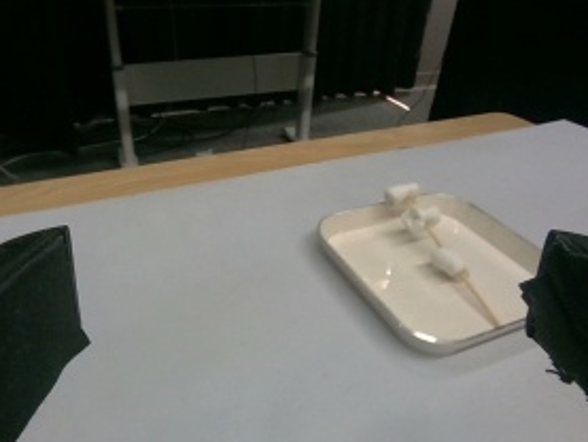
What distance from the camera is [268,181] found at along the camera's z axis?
0.46 metres

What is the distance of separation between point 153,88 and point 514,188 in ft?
4.81

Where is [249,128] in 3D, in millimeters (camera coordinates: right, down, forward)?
(-203, -412, 2052)

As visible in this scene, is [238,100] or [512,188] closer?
[512,188]

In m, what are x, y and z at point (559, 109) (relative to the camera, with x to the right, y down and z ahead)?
(0.540, -0.228, 0.984)

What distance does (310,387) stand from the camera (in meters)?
0.26

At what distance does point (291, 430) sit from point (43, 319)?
189mm

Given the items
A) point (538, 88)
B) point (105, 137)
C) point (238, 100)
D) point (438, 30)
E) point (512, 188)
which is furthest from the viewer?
point (438, 30)

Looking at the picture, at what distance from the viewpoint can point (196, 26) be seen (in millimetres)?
1680

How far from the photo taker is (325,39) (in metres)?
2.23

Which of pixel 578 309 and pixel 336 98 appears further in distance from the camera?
pixel 336 98

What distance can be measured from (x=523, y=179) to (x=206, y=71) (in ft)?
4.78

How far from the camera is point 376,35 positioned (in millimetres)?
2368

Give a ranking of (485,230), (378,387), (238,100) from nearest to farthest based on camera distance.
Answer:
(378,387), (485,230), (238,100)

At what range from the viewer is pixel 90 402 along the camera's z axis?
23.4 cm

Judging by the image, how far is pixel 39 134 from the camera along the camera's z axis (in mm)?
1580

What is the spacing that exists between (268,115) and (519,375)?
79.03 inches

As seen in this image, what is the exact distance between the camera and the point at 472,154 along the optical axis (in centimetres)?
54.9

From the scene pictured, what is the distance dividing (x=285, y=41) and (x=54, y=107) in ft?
3.04

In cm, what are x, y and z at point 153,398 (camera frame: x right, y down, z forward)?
(-7.6, 9.6, 24.0)

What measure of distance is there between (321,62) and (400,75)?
53.0cm

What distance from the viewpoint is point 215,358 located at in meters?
0.27

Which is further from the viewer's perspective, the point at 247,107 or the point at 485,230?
the point at 247,107
